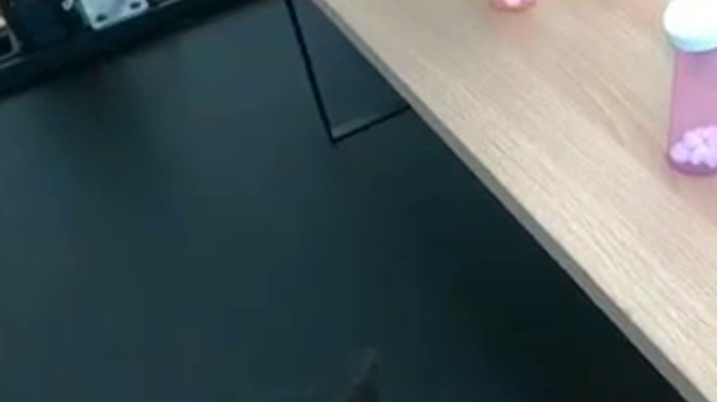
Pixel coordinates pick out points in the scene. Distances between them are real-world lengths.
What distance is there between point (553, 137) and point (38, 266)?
0.373m

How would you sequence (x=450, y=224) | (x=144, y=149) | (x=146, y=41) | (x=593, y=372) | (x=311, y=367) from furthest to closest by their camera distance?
(x=146, y=41), (x=144, y=149), (x=450, y=224), (x=311, y=367), (x=593, y=372)

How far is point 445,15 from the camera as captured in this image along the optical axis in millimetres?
374

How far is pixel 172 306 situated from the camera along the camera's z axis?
48.0 cm

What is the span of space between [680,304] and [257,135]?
40.1 cm

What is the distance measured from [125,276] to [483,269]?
0.228 metres

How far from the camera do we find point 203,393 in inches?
16.94

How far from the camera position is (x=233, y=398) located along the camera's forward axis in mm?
424

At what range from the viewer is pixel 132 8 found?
0.715 meters

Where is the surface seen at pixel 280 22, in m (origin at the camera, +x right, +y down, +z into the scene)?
(-0.064, -0.154, 0.690)

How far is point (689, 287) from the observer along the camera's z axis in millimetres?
235

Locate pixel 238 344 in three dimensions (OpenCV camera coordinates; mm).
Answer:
(-67, 83, 450)

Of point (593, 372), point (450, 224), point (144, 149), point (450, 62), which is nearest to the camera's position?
point (450, 62)

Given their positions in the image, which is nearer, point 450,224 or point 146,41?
point 450,224

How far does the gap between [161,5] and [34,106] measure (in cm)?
13.7

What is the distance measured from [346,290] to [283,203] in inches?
3.67

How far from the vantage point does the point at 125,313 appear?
48.6cm

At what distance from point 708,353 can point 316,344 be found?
257 mm

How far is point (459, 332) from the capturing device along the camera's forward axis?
1.375ft

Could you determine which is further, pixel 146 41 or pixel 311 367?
pixel 146 41

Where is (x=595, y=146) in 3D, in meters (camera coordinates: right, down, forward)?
(0.093, -0.021, 0.290)

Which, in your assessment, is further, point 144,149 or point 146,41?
point 146,41

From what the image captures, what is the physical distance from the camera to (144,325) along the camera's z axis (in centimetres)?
47.5
